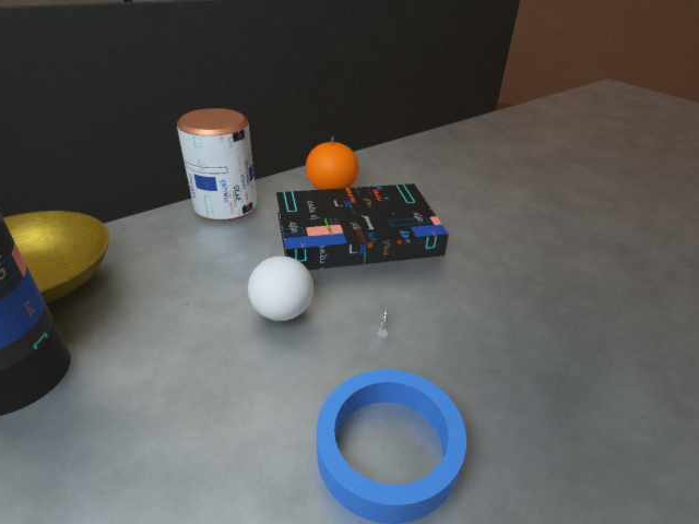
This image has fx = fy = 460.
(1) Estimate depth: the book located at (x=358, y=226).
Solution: 0.492 m.
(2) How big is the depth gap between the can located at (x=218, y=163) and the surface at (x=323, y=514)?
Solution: 0.217 m.
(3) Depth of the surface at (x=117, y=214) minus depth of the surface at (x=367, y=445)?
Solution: 0.557 m.
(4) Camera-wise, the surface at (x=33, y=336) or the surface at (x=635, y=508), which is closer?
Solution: The surface at (x=635, y=508).
